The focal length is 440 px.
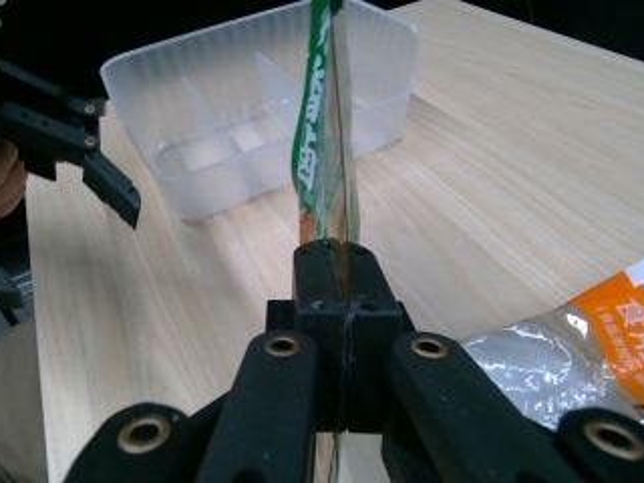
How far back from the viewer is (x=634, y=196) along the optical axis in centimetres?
33.0

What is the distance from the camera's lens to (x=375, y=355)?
7.8 centimetres

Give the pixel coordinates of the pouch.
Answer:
[323,121]

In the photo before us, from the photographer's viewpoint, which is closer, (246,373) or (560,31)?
(246,373)

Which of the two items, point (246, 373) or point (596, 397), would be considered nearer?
point (246, 373)

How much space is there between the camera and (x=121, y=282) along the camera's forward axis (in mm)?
306

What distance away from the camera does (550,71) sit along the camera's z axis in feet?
1.54

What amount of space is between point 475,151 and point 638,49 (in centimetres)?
115.0

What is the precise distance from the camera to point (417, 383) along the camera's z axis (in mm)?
63

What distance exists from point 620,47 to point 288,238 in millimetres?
1325

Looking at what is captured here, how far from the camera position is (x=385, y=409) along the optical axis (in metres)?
0.08

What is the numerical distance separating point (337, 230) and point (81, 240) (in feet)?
1.03

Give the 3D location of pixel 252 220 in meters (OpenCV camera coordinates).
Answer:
(-0.055, -0.017, 0.343)

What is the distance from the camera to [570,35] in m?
1.30

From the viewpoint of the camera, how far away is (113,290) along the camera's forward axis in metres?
0.30

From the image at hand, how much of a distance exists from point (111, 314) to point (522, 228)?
0.29 meters

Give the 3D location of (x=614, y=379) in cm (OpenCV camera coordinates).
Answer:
(12.5, 5.9, 19.8)
